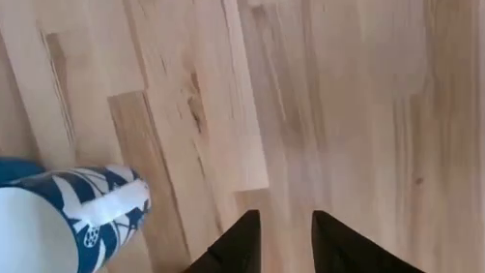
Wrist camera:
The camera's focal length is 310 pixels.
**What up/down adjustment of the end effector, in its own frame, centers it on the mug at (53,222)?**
4.0 cm down

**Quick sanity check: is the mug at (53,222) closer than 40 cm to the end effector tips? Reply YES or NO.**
YES

